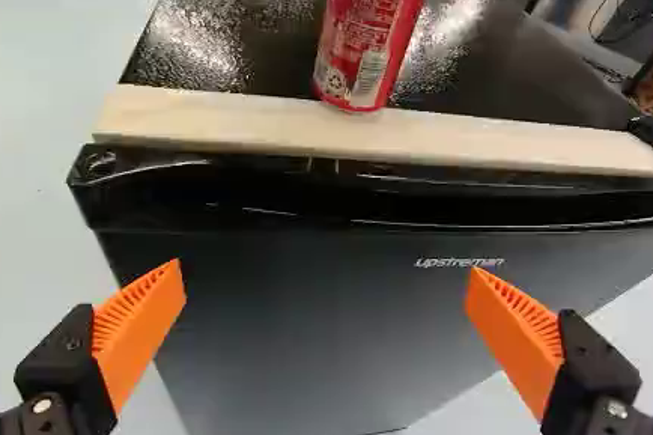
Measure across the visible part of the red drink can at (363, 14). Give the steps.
Real size ≈ 5.5 cm
Endpoints: (327, 1), (413, 32)
Size in the image = √((413 - 327)² + (32 - 1)²) = 91 px
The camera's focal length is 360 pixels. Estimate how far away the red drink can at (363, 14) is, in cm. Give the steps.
Distance from the camera = focal length · real size / size in the image = 360 · 5.5 / 91 = 21.8 cm
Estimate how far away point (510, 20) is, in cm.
49.2
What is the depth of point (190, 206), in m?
0.198
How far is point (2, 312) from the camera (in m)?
0.811
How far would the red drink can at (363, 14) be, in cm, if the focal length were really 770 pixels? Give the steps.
Distance from the camera = focal length · real size / size in the image = 770 · 5.5 / 91 = 46.5 cm
